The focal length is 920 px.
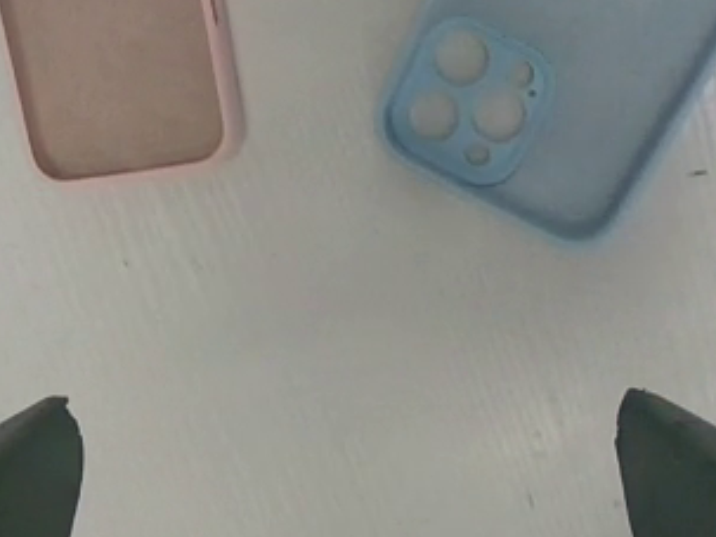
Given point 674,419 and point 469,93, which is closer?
point 674,419

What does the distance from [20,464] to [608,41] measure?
213mm

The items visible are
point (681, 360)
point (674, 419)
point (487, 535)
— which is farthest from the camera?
point (487, 535)

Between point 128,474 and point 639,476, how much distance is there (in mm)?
248

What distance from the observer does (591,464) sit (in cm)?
30.6

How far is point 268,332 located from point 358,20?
10.8 cm

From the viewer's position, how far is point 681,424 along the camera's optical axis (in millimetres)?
124

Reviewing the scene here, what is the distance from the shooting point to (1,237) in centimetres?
33.2

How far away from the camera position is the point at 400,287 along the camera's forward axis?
0.30 m

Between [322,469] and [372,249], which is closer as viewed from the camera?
[372,249]

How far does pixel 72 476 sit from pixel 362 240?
0.564ft

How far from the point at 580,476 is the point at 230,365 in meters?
0.13

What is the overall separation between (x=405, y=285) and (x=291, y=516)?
0.322ft

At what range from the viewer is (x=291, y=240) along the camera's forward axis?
30.9 centimetres

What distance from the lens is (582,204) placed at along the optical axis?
28.2 centimetres

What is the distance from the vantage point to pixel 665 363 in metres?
0.29

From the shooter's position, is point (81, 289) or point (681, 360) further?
point (81, 289)

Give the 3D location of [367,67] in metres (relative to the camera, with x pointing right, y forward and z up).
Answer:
(0.003, 0.290, 0.062)

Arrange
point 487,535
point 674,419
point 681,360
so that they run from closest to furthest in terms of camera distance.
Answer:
point 674,419
point 681,360
point 487,535

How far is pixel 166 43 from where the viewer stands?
30.0 centimetres

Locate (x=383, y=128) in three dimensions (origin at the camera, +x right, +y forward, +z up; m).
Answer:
(0.008, 0.287, 0.043)

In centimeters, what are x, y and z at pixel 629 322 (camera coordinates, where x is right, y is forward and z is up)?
(8.6, 29.3, -1.7)

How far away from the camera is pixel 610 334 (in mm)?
295
